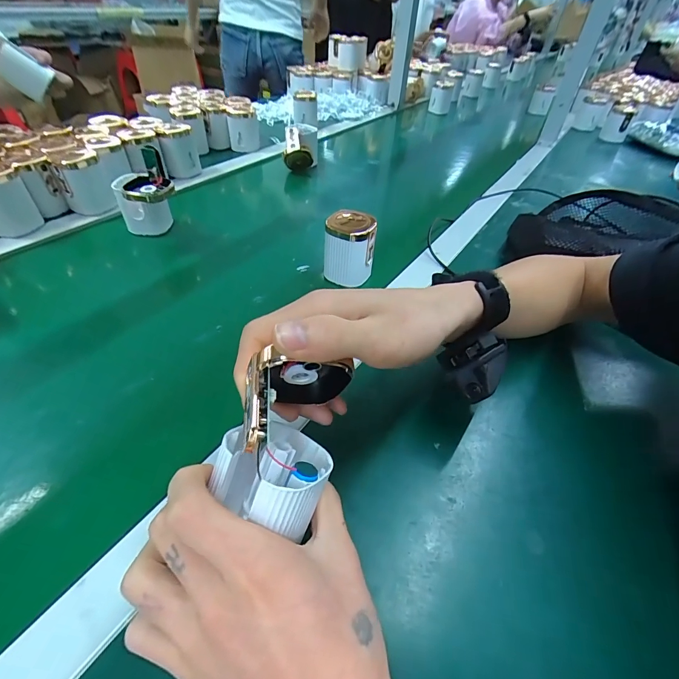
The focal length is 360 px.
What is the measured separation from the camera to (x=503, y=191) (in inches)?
26.05

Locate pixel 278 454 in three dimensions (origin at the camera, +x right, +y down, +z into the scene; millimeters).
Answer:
(-32, 60, 192)

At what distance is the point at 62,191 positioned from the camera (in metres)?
0.51

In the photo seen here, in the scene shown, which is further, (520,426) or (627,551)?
(520,426)

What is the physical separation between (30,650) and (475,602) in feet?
0.82

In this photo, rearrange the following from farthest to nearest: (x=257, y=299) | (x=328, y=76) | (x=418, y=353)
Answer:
1. (x=328, y=76)
2. (x=257, y=299)
3. (x=418, y=353)

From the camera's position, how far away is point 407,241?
4.142 ft

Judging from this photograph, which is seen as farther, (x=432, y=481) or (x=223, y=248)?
(x=223, y=248)

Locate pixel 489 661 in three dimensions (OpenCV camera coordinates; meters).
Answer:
(0.083, 0.177, 0.199)

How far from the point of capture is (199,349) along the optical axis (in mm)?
363

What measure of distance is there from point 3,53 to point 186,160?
0.30 metres

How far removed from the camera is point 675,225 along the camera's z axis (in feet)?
1.46

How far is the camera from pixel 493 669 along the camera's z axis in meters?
0.20

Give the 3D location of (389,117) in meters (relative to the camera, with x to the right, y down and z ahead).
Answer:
(0.142, -0.625, 1.032)

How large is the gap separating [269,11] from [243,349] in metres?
1.50

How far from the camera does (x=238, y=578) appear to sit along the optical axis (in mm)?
153

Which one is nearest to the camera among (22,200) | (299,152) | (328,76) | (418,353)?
(418,353)

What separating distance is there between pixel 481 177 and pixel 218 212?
0.84 m

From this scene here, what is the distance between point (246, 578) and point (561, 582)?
0.665 feet

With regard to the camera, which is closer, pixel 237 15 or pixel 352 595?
pixel 352 595

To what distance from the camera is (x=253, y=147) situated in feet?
2.44

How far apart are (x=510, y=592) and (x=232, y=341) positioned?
1.008 ft

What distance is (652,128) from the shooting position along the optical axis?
3.049 ft
